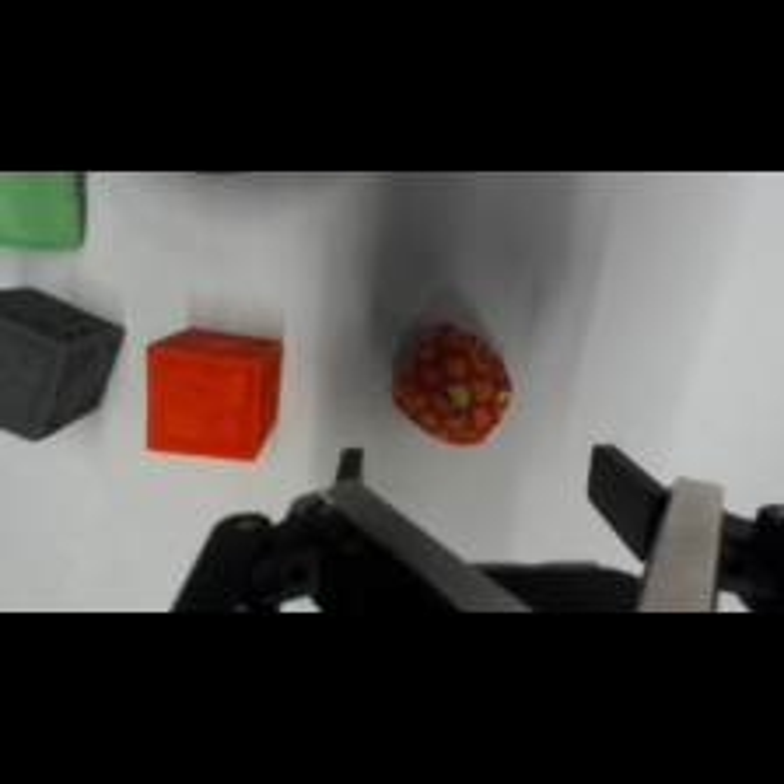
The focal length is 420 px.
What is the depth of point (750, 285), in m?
0.260
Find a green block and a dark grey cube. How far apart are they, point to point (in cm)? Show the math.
Green block: pixel (43, 211), depth ≈ 21.3 cm
Dark grey cube: pixel (57, 358), depth ≈ 20.6 cm
Offset in the image plane ≈ 7.6 cm
Depth offset = 21.3 − 20.6 = 0.7 cm
Straight-line distance = √(offset in the image plane² + depth offset²) = √(7.6² + 0.7²) = 7.6 cm
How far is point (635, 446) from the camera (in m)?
0.287
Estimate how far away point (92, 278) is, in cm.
23.9
